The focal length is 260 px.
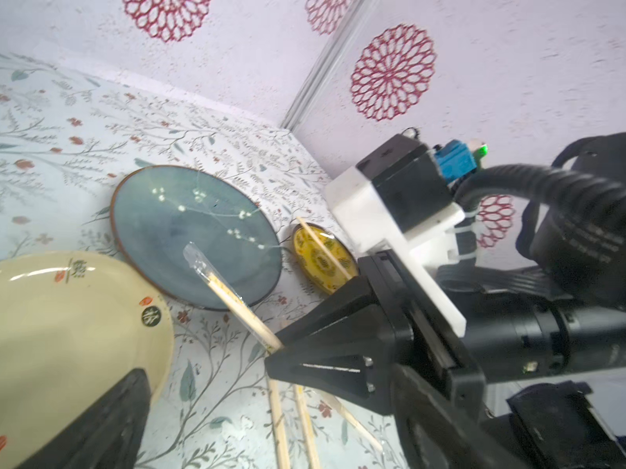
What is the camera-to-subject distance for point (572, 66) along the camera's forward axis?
0.549 m

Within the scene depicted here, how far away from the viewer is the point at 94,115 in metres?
0.323

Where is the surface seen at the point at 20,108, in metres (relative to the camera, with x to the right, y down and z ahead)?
(-0.337, -0.136, 0.257)

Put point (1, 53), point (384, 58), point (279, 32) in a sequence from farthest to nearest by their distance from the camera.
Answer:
point (384, 58), point (279, 32), point (1, 53)

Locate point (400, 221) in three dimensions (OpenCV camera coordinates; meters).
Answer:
(0.043, -0.007, 0.141)

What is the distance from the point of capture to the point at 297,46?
694mm

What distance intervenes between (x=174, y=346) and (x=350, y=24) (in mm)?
855

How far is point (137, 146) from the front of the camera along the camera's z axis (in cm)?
34.1

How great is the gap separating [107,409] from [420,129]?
766mm

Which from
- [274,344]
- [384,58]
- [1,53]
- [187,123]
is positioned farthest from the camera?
[384,58]

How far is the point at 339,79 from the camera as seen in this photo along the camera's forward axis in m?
0.809

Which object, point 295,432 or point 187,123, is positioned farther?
point 187,123

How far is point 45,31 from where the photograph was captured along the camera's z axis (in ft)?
1.135

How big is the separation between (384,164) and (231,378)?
21.4 centimetres

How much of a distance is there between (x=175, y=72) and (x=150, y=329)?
20.13 inches

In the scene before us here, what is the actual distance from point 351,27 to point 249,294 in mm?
777

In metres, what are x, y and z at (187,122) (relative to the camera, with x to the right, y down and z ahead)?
(-0.240, -0.199, 0.471)

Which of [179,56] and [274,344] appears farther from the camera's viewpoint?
[179,56]

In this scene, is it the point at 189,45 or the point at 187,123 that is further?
the point at 189,45

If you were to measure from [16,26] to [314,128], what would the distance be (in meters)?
0.703

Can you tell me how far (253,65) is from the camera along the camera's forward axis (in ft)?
2.108

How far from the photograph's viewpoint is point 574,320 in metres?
0.157

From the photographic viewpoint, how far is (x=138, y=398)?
0.079 metres
